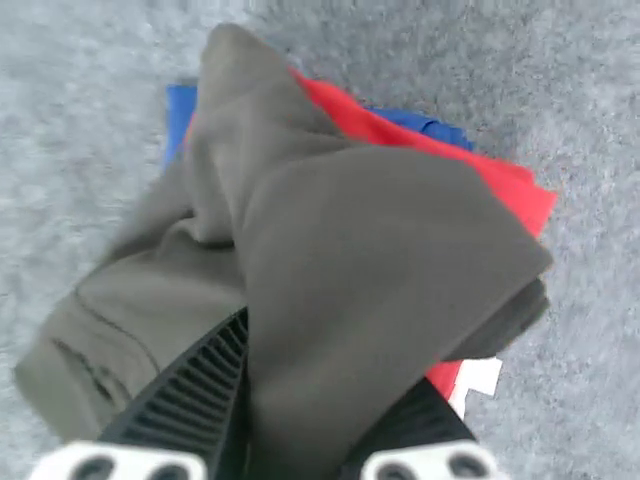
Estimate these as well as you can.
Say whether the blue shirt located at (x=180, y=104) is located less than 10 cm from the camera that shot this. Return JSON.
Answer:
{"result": false}
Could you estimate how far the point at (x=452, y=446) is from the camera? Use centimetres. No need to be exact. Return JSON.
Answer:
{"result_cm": 8}
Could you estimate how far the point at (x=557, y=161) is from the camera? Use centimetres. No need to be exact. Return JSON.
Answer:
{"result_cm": 23}
